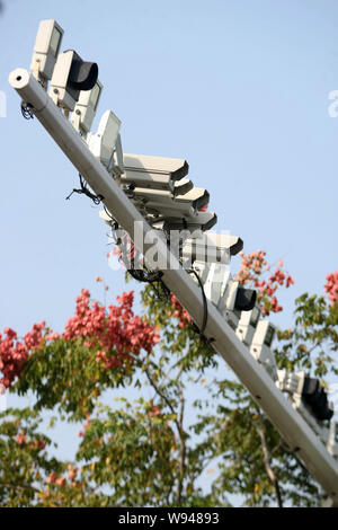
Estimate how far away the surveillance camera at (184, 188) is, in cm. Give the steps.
Edge pixels: (172, 192), (193, 183)
Actual span ~ 18.1 cm
Span in pixels = sqrt((193 - 172)**2 + (192 - 183)**2) = 23 px
Focal length ~ 1560 px
Distance from the camera = focal length * actual span / span in pixels = 1560 * 18.1 / 23 = 1227.7 cm
